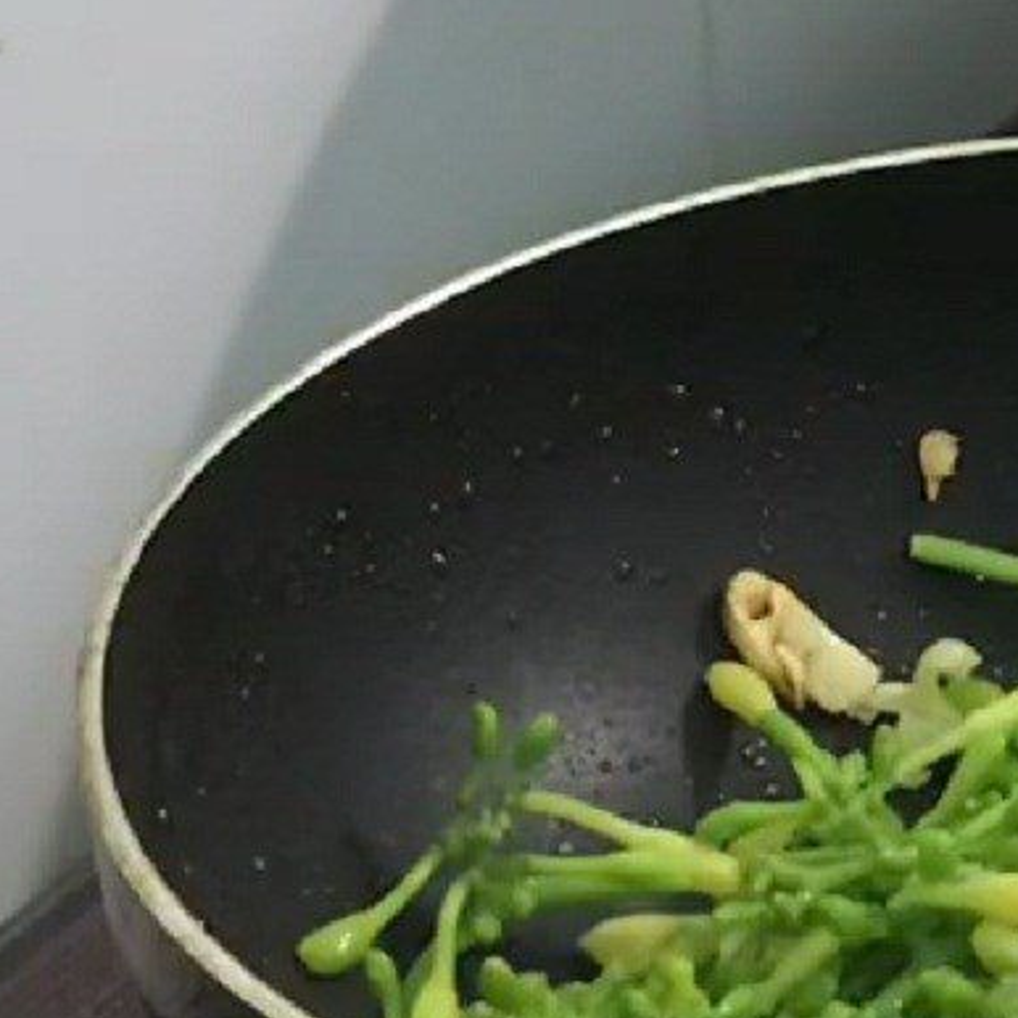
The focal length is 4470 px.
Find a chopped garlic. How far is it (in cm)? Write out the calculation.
Location: (797, 647)
Edge pixels: (723, 589), (871, 708)
Size in pixels = √((871 - 723)² + (708 - 589)²) = 190 px
Real size ≈ 2.7 cm
Depth = focal length × real size / size in pixels = 4470 × 2.7 / 190 = 63.5 cm
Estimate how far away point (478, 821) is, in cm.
60.4
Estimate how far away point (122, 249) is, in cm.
63.7
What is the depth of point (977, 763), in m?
0.610
